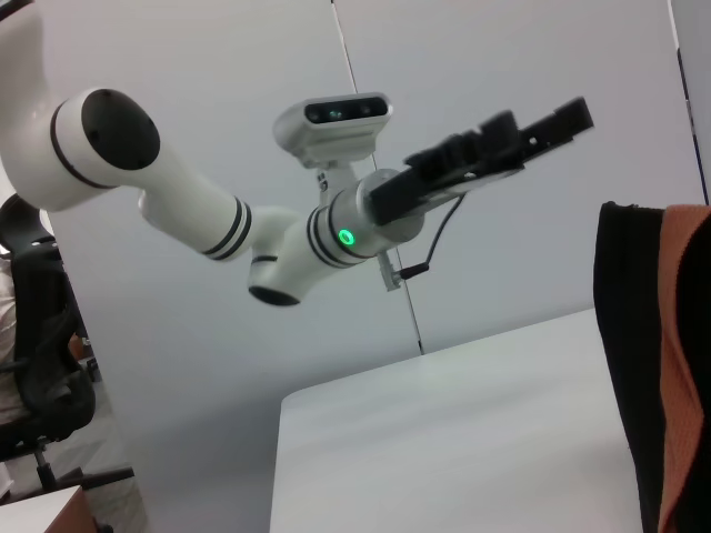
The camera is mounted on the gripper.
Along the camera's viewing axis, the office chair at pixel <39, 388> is 187 cm out.
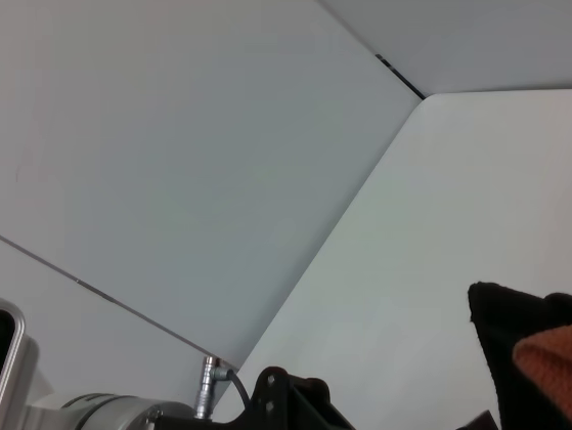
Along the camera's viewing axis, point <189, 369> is 74 cm out.
